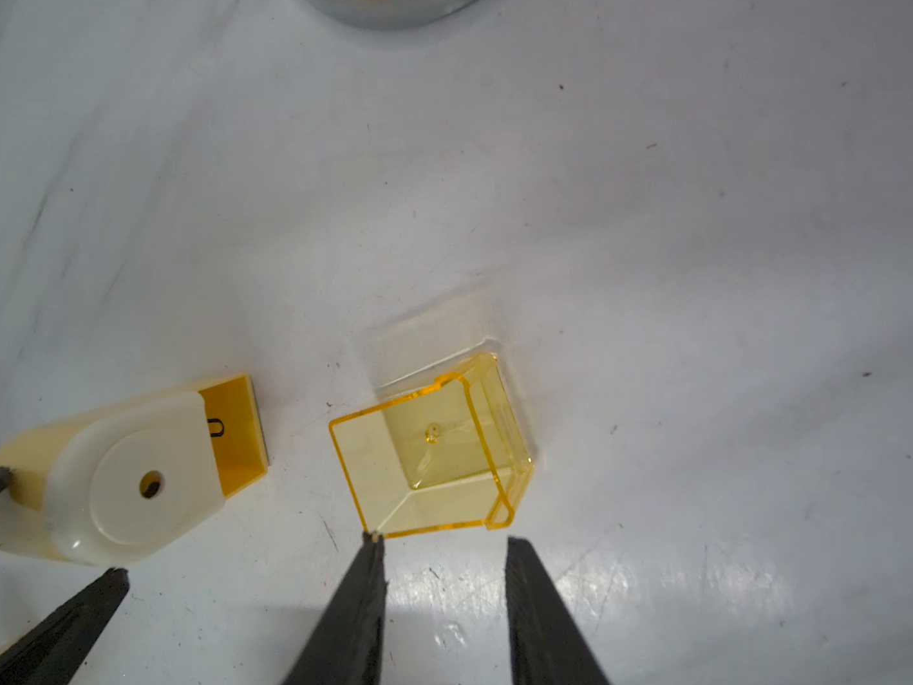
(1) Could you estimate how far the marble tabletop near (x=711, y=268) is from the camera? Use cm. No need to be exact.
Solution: 13 centimetres.
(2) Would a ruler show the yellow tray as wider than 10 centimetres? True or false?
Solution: False.
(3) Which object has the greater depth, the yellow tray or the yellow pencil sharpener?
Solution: The yellow tray.
